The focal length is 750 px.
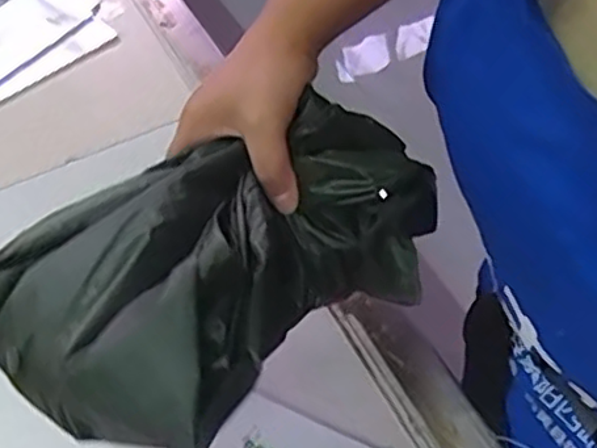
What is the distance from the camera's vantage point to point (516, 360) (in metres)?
0.389

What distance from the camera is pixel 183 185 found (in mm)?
403

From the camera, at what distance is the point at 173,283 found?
13.49 inches

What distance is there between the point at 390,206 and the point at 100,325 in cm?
17.5

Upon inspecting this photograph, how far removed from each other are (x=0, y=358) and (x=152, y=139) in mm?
360

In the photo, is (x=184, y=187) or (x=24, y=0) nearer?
(x=184, y=187)

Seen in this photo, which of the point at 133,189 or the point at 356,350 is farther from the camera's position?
the point at 356,350

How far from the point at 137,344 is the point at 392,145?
20.8 centimetres

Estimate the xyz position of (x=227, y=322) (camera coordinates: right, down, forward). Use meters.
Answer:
(-0.033, 0.045, 0.346)

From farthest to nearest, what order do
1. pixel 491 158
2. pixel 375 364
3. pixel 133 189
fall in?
pixel 375 364
pixel 133 189
pixel 491 158

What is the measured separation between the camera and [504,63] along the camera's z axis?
0.758 feet

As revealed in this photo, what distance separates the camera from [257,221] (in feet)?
1.310

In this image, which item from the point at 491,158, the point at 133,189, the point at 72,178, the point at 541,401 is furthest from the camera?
the point at 72,178

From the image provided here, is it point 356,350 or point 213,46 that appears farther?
point 213,46

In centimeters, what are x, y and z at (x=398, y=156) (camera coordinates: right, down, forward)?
(5.8, -3.9, 44.0)

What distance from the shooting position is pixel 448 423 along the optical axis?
50.1 centimetres

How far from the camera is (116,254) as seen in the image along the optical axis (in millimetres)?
379

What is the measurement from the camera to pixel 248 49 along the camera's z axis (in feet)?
1.469

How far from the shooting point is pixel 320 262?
0.455m

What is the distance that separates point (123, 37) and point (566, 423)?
0.629m

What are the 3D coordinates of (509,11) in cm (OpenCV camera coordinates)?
(6.3, -6.3, 22.3)

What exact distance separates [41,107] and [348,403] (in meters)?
0.456

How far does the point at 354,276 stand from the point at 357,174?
76mm
